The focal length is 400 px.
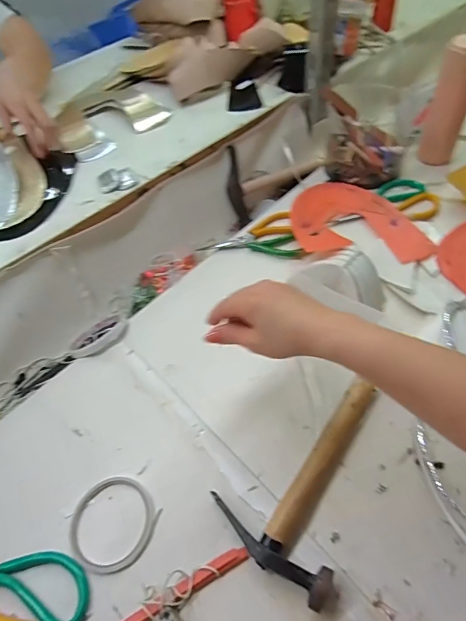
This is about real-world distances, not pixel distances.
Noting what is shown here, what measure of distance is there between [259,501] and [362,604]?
0.417ft

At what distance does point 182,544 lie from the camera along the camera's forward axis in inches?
15.88

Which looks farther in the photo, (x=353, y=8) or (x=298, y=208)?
(x=353, y=8)

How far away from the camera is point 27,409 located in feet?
1.684

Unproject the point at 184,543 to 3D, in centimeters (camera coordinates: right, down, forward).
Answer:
(-4.9, 23.8, 40.3)

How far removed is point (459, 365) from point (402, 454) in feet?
0.547

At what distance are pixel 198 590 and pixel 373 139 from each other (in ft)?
2.404

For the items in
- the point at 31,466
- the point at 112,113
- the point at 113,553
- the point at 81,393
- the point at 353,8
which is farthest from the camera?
the point at 353,8

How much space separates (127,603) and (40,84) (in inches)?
36.66

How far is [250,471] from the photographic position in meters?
0.440

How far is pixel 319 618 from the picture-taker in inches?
13.89

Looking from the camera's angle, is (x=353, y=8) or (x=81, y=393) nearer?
(x=81, y=393)

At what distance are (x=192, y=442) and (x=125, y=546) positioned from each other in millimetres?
122

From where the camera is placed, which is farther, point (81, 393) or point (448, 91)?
point (448, 91)

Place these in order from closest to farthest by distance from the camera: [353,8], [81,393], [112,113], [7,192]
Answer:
[81,393]
[7,192]
[112,113]
[353,8]

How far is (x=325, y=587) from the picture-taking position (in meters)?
0.345

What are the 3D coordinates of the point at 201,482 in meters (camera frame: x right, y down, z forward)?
(-0.035, 0.188, 0.434)

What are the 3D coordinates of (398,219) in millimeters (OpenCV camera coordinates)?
(269, -149, 648)

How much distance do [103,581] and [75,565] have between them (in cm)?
3.5

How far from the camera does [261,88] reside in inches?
30.03

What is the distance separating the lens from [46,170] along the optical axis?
647 millimetres

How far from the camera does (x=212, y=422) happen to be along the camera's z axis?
48.1cm

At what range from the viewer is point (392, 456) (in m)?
0.435
